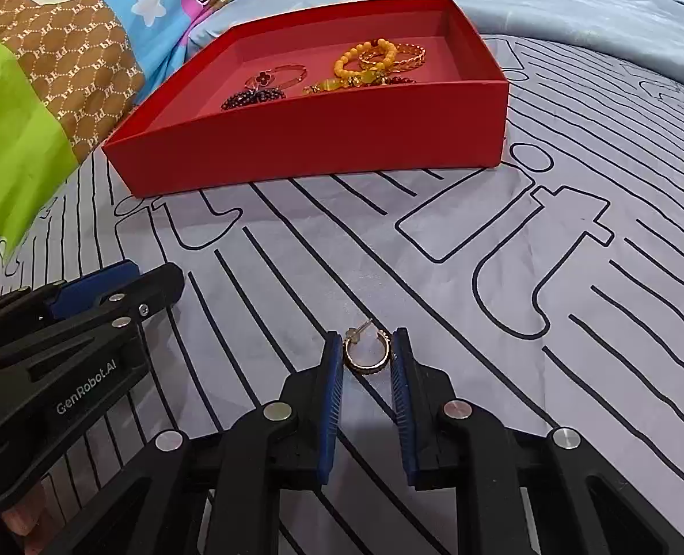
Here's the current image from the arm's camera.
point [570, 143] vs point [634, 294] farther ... Point [570, 143]
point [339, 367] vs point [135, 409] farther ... Point [135, 409]
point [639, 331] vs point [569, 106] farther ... Point [569, 106]
